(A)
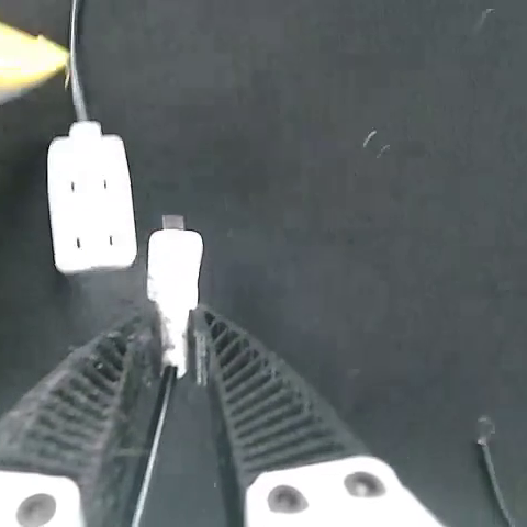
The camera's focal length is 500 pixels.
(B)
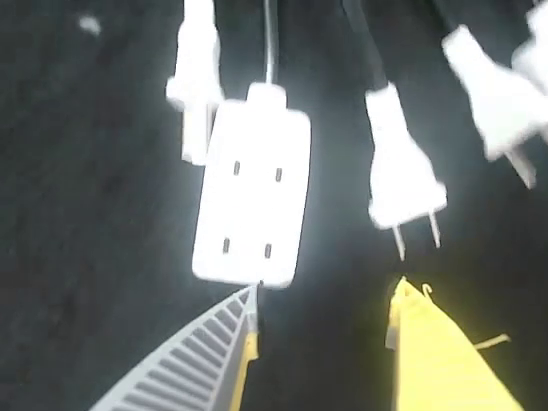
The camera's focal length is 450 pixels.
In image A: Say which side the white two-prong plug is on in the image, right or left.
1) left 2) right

1) left

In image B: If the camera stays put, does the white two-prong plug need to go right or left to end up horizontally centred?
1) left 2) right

1) left

